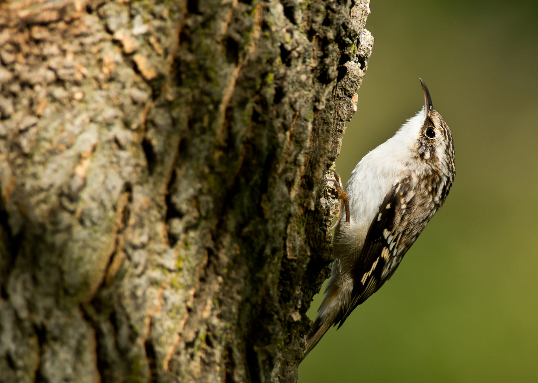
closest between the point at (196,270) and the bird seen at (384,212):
point at (196,270)
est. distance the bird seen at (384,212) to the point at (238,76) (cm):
11.1
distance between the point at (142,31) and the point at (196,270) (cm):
5.4
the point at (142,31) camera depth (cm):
12.7
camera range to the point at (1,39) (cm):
12.1
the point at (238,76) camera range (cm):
13.3
